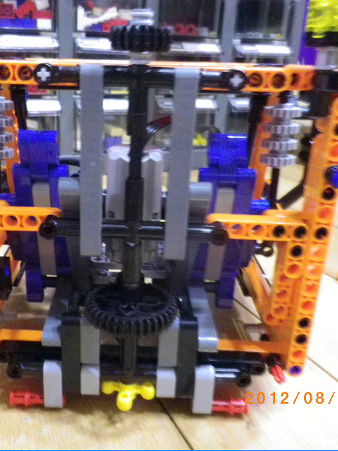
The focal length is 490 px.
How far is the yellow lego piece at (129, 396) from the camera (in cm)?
21.3
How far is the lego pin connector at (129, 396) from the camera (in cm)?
21.3
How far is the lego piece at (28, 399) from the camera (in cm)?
21.4
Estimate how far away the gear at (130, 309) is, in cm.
19.8
